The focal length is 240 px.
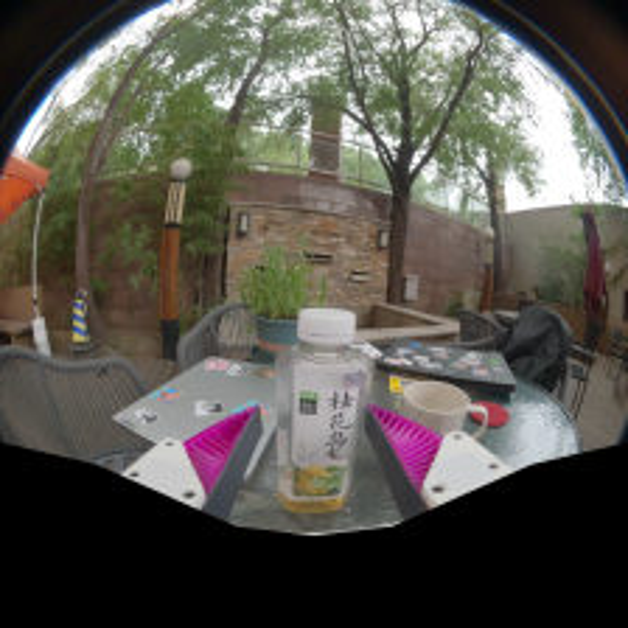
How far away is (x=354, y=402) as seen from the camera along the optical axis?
0.435 feet

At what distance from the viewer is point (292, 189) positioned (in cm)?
302.4

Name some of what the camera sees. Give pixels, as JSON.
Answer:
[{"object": "table", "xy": [534, 427]}]

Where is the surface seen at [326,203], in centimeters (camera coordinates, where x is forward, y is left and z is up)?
(322.7, -15.7, 154.8)

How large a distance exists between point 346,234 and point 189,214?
2.16 metres

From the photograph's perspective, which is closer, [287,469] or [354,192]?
[287,469]

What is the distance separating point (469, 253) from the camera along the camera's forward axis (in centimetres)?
450.6

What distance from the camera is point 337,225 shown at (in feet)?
10.96

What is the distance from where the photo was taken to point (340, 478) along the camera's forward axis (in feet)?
0.47

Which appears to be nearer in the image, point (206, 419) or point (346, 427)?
point (346, 427)

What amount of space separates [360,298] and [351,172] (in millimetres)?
1965

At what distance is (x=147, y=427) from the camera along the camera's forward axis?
0.23 metres

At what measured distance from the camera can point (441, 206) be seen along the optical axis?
3.99 metres

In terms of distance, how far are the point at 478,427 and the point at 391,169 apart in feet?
13.43

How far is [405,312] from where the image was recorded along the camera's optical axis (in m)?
3.06

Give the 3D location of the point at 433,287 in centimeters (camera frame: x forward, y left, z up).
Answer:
(419.3, -219.7, 47.3)

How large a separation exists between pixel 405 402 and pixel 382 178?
159.23 inches
